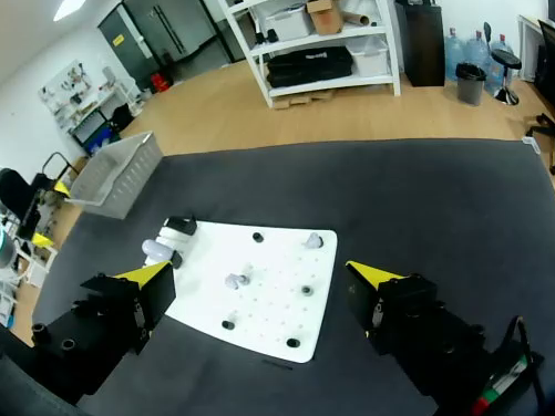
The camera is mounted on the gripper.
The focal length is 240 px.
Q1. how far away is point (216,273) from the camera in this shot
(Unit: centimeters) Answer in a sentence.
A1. It's 30.2 cm away.

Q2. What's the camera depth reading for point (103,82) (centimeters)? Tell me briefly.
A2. Looks like 287.4 cm.

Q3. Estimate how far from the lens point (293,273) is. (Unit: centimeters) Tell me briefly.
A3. Roughly 27.0 cm.

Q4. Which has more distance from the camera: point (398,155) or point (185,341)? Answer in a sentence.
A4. Point (398,155) is further.

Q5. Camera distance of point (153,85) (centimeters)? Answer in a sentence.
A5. I'd say 371.0 cm.

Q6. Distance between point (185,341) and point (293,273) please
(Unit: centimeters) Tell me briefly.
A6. Roughly 17.2 cm in a straight line.

